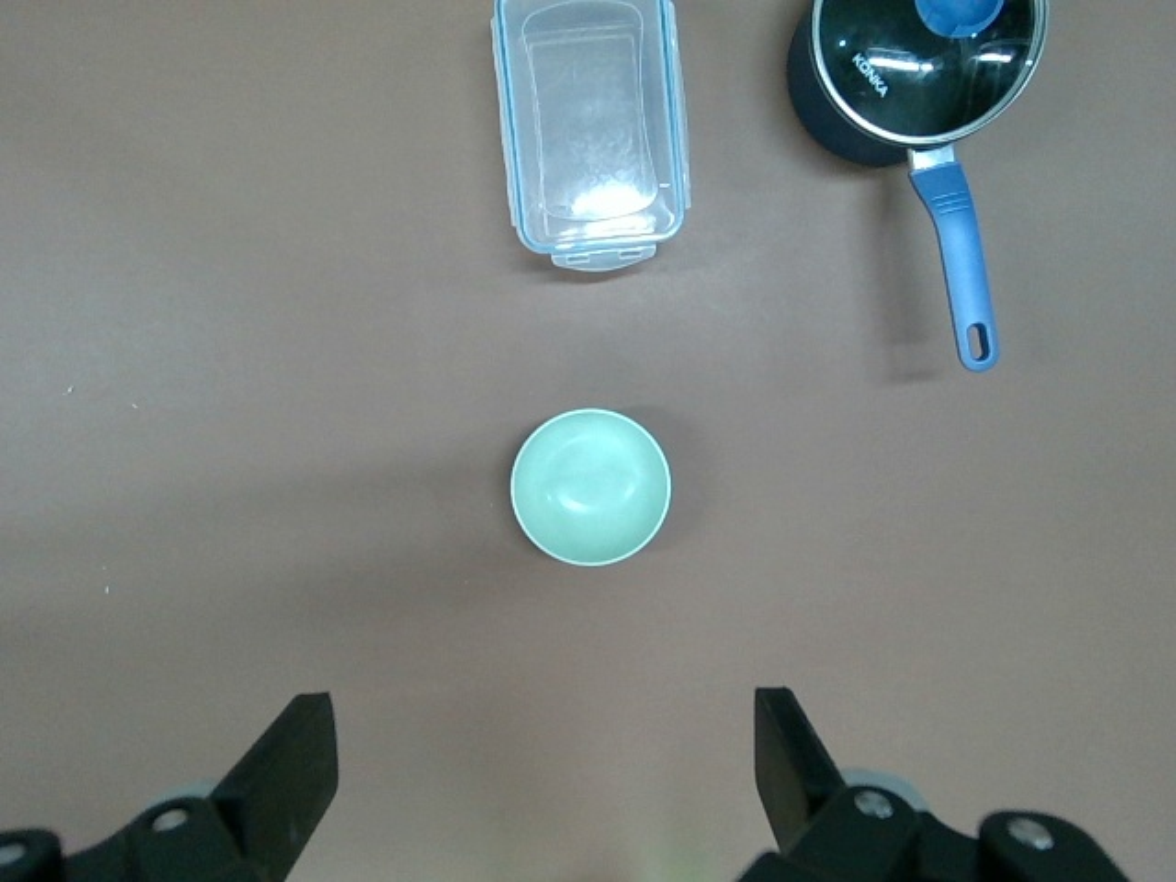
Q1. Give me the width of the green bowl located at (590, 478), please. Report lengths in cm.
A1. 13.8 centimetres

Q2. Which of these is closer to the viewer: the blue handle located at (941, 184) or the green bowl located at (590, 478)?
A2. the blue handle

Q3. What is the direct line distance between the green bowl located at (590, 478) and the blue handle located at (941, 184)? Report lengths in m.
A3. 0.366 metres

